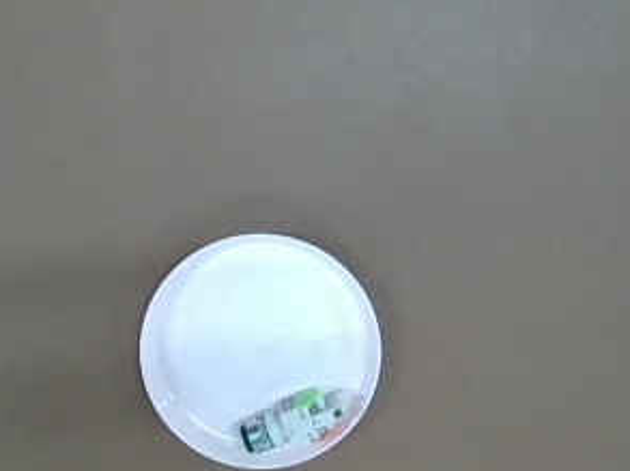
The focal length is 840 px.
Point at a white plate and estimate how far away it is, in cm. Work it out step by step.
Position in the image: (259, 317)
Opposite edges: (140, 351), (379, 351)
Span in pixels = 379 - 140 = 239 px
Real span ~ 18.3 cm
Depth = focal length * real span / span in pixels = 840 * 18.3 / 239 = 64.3 cm
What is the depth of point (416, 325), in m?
0.651
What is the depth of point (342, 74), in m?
0.628
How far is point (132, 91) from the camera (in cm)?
62.9
